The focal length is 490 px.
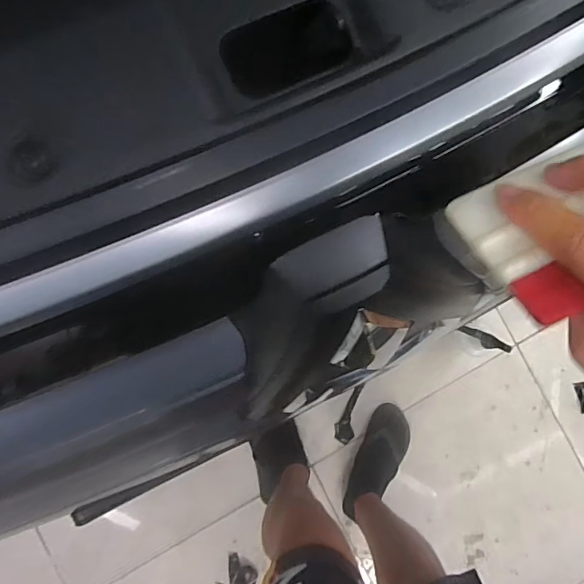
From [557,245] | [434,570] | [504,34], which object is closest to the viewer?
[557,245]

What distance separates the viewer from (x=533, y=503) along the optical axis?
123.4cm

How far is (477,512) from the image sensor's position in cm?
123.7

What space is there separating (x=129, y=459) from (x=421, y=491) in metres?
1.025

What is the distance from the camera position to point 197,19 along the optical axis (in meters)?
0.230

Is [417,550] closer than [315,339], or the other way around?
[315,339]

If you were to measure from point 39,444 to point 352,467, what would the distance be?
102.7 cm

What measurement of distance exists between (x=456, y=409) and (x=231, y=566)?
2.109 ft

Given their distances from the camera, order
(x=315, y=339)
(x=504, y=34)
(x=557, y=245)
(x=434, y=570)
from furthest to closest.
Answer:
1. (x=434, y=570)
2. (x=315, y=339)
3. (x=504, y=34)
4. (x=557, y=245)

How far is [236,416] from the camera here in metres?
0.364

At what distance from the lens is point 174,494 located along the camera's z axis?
48.71 inches

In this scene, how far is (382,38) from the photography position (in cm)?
22.6

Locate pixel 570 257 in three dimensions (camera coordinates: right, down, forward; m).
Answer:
(0.111, -0.014, 0.181)

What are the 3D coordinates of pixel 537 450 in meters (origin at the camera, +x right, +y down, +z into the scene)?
(0.635, 0.397, 1.224)

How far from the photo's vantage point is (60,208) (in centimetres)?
22.8

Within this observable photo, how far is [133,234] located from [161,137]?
0.150 feet

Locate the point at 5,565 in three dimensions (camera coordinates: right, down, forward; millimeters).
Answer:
(-608, 584, 1274)

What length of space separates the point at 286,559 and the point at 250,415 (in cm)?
39.9

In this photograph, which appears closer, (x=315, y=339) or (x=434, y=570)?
(x=315, y=339)

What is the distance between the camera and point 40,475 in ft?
1.134

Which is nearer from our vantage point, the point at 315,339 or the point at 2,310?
the point at 2,310

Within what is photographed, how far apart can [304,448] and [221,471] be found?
0.641 feet

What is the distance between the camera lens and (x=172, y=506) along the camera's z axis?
124.2 cm
